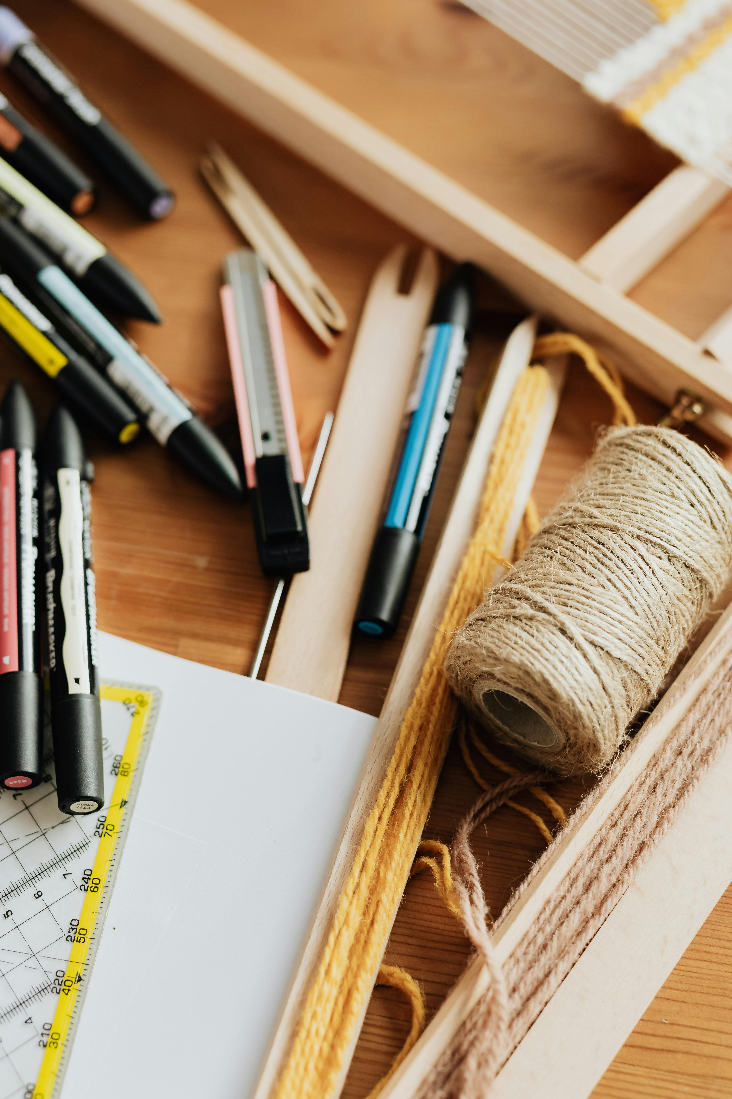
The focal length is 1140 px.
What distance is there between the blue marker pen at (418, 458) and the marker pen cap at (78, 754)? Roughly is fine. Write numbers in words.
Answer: Six inches
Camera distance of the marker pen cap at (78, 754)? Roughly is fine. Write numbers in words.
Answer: Fourteen inches
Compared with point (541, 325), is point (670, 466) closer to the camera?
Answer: Yes
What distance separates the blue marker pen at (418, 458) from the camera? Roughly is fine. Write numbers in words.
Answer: Sixteen inches
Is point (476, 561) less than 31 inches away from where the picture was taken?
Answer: Yes
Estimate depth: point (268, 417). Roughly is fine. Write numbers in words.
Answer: Seventeen inches
